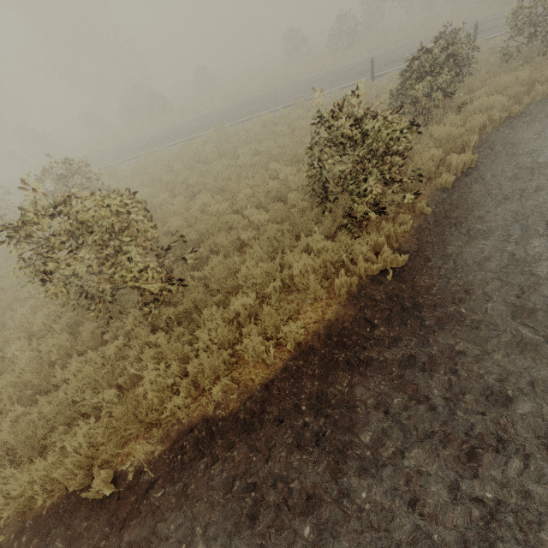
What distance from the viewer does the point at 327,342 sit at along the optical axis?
4363mm

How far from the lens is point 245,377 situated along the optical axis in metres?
4.32

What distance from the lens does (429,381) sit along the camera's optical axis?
141 inches

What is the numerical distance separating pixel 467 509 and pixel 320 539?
1.48 metres

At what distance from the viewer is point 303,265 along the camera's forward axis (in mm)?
5211

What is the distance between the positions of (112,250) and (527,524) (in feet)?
20.8

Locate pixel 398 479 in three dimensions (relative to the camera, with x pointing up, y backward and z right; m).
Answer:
(-2.23, -2.97, 1.35)

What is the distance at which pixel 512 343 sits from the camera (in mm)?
3641

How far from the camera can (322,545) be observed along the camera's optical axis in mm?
2773

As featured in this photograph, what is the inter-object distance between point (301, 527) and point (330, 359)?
77.1 inches

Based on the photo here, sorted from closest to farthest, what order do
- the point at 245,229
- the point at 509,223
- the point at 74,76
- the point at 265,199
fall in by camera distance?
the point at 509,223
the point at 245,229
the point at 265,199
the point at 74,76

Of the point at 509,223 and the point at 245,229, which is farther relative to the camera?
the point at 245,229

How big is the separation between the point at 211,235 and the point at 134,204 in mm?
1798

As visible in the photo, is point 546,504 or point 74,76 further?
point 74,76

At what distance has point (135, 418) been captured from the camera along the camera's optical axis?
13.0 feet

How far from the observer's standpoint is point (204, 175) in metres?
11.2

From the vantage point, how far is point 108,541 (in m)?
3.27

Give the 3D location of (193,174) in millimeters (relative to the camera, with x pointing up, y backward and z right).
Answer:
(3917, -10758, -3177)

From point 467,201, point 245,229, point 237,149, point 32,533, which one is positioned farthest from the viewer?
point 237,149

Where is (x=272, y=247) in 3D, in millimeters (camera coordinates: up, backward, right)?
(628, -6375, -30)

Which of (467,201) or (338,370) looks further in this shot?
(467,201)

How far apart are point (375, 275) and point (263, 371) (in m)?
2.68
